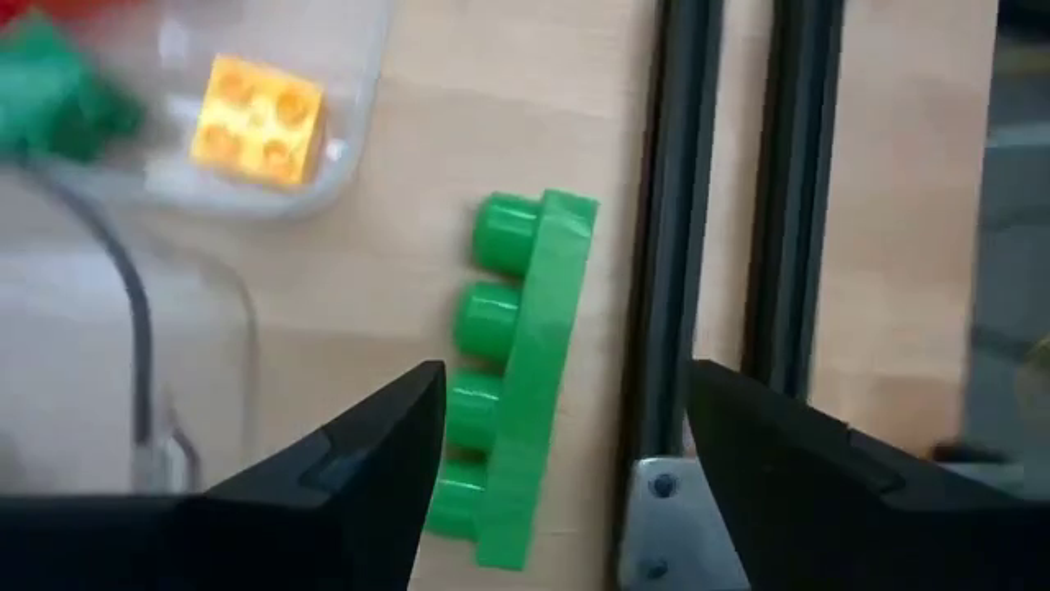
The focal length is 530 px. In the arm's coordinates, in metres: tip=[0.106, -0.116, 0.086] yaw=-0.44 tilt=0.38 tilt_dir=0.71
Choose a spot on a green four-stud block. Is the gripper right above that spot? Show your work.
Green four-stud block: pixel (515, 319)
Where the gripper would land: (524, 349)
Offset right in the picture: about -0.002 m
Offset up in the picture: about 0.010 m
Picture right, in the arm's axes = (cos(yaw), sin(yaw)) = (cos(-0.44), sin(-0.44)) = (0.905, -0.426)
Picture up, in the arm's axes = (-sin(yaw), cos(yaw)) = (0.426, 0.905)
Move = offset right * picture right + offset up * picture up = -0.002 * (0.905, -0.426) + 0.010 * (0.426, 0.905) = (0.002, 0.010) m
Goal = tip + move = (0.106, -0.116) + (0.002, 0.010) = (0.108, -0.106) m
Distance to move = sqrt(0.002^2 + 0.010^2) = 0.010 m
Lined up (within 0.02 m)? 0.010 < 0.02, so yes
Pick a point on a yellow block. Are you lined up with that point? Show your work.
Yellow block: pixel (256, 138)
Where the gripper would land: (524, 349)
Offset right in the picture: about -0.083 m
Offset up in the picture: about 0.066 m
Picture right, in the arm's axes = (cos(yaw), sin(yaw)) = (cos(-0.44), sin(-0.44)) = (0.905, -0.426)
Picture up, in the arm's axes = (-sin(yaw), cos(yaw)) = (0.426, 0.905)
Move = offset right * picture right + offset up * picture up = -0.083 * (0.905, -0.426) + 0.066 * (0.426, 0.905) = (-0.047, 0.095) m
Goal = tip + move = (0.106, -0.116) + (-0.047, 0.095) = (0.059, -0.021) m
Distance to move = sqrt((-0.047)^2 + 0.095^2) = 0.106 m
Lined up (within 0.02 m)? 0.106 >= 0.02, so no
